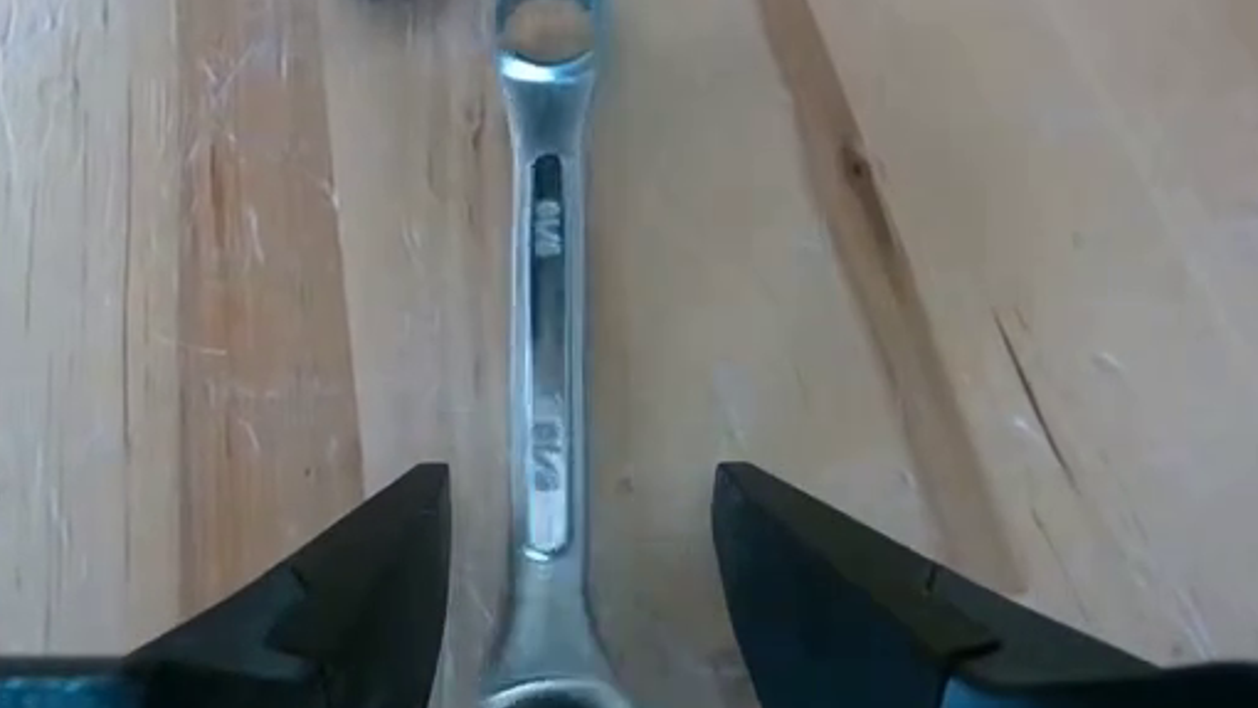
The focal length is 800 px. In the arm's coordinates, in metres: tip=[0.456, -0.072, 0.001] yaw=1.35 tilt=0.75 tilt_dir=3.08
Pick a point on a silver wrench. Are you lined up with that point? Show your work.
Silver wrench: at (541, 381)
Going straight down, the gripper lands at: (596, 507)
Offset right in the image ≈ -0.008 m
Offset up in the image ≈ 0.019 m
Image right, in the arm's axes = (cos(yaw), sin(yaw)) = (cos(1.35), sin(1.35)) = (0.219, 0.976)
Image up, in the arm's axes = (-sin(yaw), cos(yaw)) = (-0.976, 0.219)
Move = offset right × image right + offset up × image up = -0.008 × (0.219, 0.976) + 0.019 × (-0.976, 0.219) = (-0.020, -0.004) m
Goal = tip + move = (0.456, -0.072) + (-0.020, -0.004) = (0.436, -0.076) m
Length of the move = √((-0.020)² + (-0.004)²) = 0.02040 m
Lined up (within 0.02 m)? 0.02040 ≥ 0.02, so no
